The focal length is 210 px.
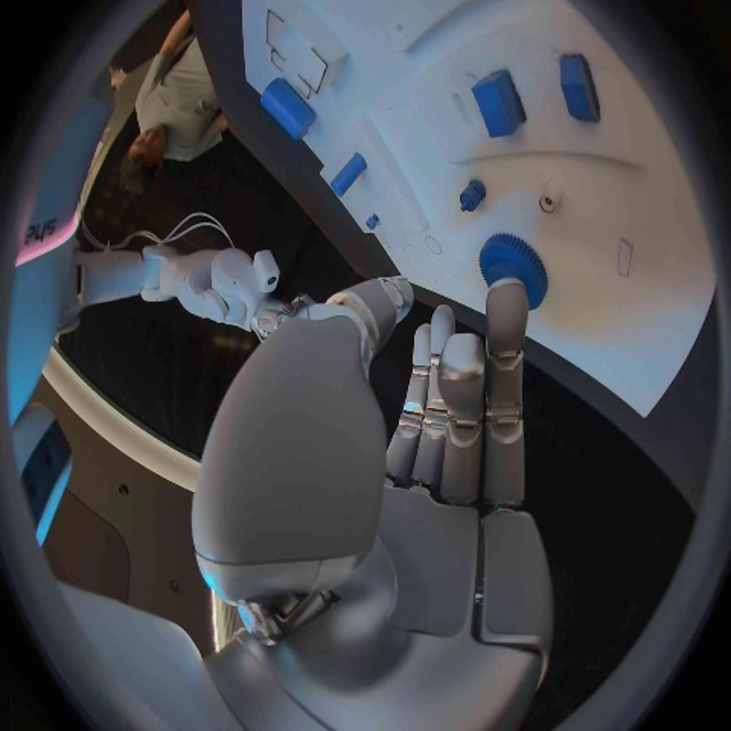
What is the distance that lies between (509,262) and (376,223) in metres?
0.174

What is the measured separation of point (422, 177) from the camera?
0.150 meters

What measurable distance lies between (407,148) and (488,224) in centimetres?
8.3

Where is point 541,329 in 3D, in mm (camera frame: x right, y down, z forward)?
(179, -32, 168)

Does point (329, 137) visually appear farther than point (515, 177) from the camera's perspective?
Yes

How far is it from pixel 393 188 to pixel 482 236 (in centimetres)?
9.4

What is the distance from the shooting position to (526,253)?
117mm

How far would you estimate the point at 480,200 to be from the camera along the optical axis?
0.116 m

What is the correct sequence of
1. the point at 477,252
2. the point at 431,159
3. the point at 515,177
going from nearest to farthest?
the point at 515,177 → the point at 431,159 → the point at 477,252

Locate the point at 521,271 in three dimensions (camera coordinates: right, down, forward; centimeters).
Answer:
(11.7, -5.9, 12.6)

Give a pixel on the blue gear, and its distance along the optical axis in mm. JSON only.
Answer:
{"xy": [513, 264], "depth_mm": 128}

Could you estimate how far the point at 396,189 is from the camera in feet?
0.576

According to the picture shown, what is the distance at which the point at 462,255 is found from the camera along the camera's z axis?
0.194 meters

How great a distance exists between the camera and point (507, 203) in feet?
0.351

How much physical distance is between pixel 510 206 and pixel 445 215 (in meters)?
0.071

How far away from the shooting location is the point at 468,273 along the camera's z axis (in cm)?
21.1

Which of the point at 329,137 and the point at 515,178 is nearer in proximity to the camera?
the point at 515,178

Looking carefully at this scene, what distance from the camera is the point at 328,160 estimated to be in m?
0.224

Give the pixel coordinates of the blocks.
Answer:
[498, 104]
